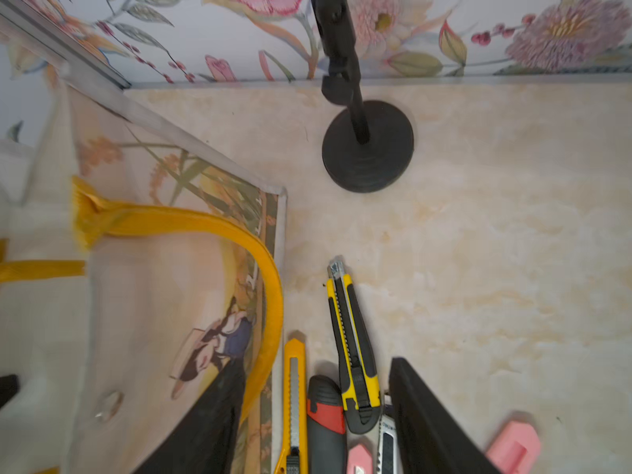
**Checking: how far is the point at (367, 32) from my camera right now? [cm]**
Estimated at 29.9cm.

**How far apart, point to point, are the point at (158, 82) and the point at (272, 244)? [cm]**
Best guess: 43.0cm.

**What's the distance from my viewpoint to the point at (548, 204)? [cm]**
Around 26.2cm.

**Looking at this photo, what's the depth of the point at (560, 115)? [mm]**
Around 273mm.

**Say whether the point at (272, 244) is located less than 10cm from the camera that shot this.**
no

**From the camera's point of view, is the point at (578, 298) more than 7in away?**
yes

